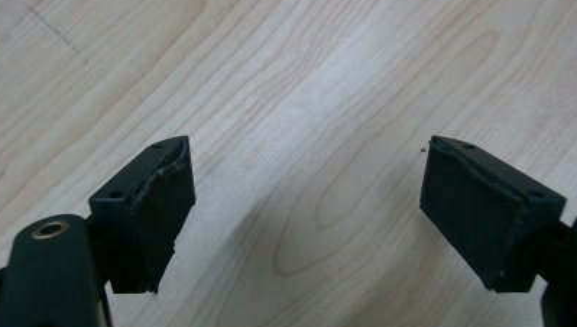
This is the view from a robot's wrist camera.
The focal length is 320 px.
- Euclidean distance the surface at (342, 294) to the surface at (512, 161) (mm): 74
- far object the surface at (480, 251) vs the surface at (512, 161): surface at (512, 161)
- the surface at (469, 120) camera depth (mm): 115
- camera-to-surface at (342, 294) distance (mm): 103
